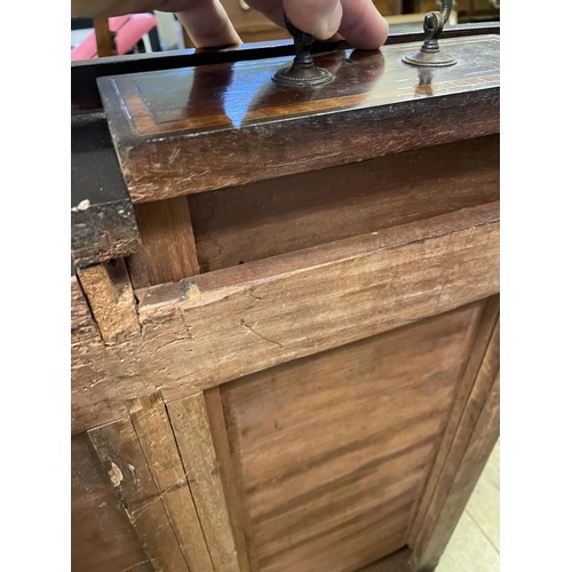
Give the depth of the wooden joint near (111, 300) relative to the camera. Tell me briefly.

Somewhere near 380 millimetres.

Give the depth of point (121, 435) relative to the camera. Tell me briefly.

Somewhere near 436 millimetres.

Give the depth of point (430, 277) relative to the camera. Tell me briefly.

Somewhere near 466 millimetres.

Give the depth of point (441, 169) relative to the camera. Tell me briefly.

Somewhere near 448 millimetres.

